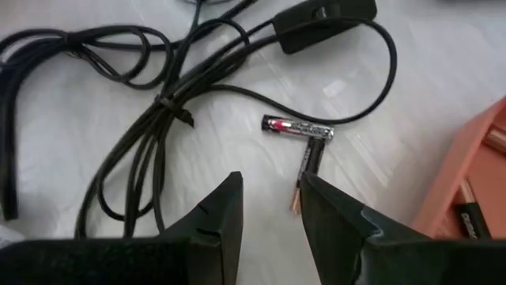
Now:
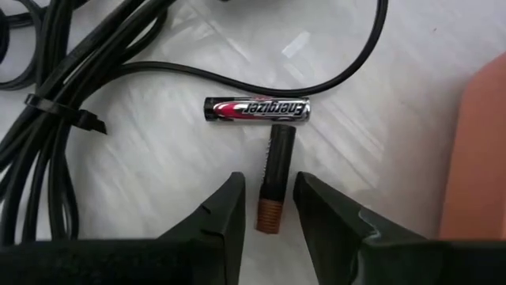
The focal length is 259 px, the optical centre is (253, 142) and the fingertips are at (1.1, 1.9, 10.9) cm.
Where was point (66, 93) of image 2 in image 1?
[179, 96]
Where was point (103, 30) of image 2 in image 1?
[209, 62]
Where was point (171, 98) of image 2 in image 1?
[239, 112]
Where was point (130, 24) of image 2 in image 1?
[225, 60]
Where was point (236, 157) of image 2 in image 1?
[278, 159]
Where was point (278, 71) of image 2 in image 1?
[315, 105]
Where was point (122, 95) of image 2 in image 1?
[208, 104]
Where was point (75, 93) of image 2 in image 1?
[184, 97]
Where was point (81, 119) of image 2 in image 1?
[183, 115]
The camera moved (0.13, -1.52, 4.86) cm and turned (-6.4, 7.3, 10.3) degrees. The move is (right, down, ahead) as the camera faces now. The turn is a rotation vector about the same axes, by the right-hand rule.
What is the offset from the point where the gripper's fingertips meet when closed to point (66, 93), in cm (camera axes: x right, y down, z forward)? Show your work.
Same point in image 1: (179, 96)
Lens distortion: small
With the camera's turn undone = (179, 96) rotated by (6.4, -7.3, -10.3) degrees = (129, 81)
Shift in x = 129 - 66 = 63 px
Pixels from centre = 129 - 253 = -124 px
Depth = (focal length · move right - pixels from centre · move ahead) / shift = (259 · 0.13 - (-124) · 4.86) / 63 = (33.67 - (-602.64)) / 63 = 636.31 / 63 = 10.1 cm
Right of the camera = (x - centre x) · depth / focal length = (66 - 253) · 10.1 / 259 = -7.3 cm
Down from the camera = (y - centre y) · depth / focal length = (93 - 142) · 10.1 / 259 = -1.9 cm
From the fingertips = (right, down, depth) - fingertips = (-7.3, -1.9, 10.1) - (1.1, 1.9, 10.9) = (-8.4, -3.8, -0.8) cm
Would the fingertips close on that exact spot? no
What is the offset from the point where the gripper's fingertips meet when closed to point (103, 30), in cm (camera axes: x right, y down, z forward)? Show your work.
Same point in image 1: (209, 62)
Lens distortion: small
With the camera's turn undone = (209, 62) rotated by (6.4, -7.3, -10.3) degrees = (154, 39)
Shift in x = 154 - 103 = 51 px
Pixels from centre = 154 - 253 = -99 px
Depth = (focal length · move right - pixels from centre · move ahead) / shift = (259 · 0.13 - (-99) · 4.86) / 51 = (33.67 - (-481.14)) / 51 = 514.81 / 51 = 10.1 cm
Right of the camera = (x - centre x) · depth / focal length = (103 - 253) · 10.1 / 259 = -5.8 cm
Down from the camera = (y - centre y) · depth / focal length = (30 - 142) · 10.1 / 259 = -4.4 cm
From the fingertips = (right, down, depth) - fingertips = (-5.8, -4.4, 10.1) - (1.1, 1.9, 10.9) = (-6.9, -6.3, -0.8) cm
Would the fingertips close on that exact spot? no
